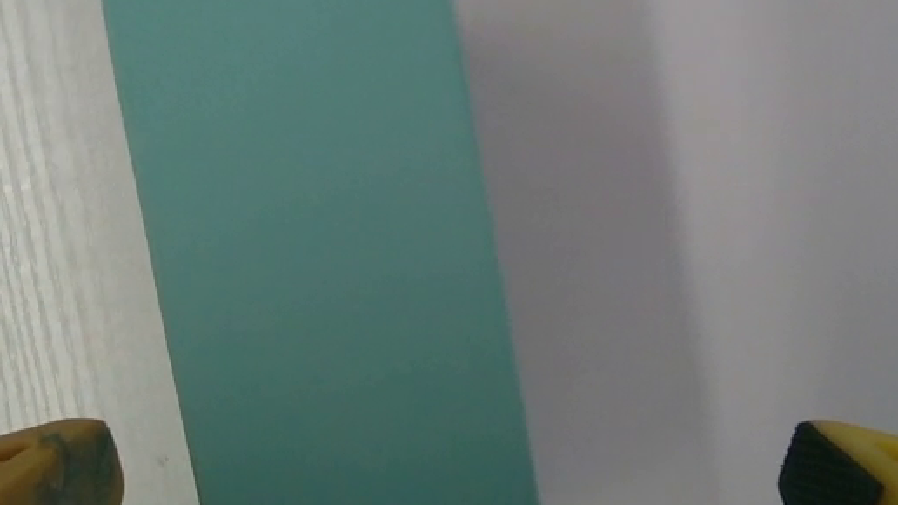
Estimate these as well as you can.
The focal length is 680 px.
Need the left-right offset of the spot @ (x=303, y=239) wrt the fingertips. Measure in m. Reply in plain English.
The off-center distance of the spot @ (x=303, y=239) from the gripper centerline is 0.018 meters left.

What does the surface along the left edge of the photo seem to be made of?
It looks like pale wood or a wood-grain laminate.

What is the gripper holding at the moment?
Nothing that can be seen

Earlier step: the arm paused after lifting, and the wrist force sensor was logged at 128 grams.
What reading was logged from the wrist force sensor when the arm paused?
128 grams

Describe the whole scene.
A wide green band runs down the view at a slight slant, with a pale, streaky wood-like surface to its left. To its right is a plain, blurry greyish-white surface with soft shading. Two yellowish gripper fingertips with dark patches show in the bottom corners.

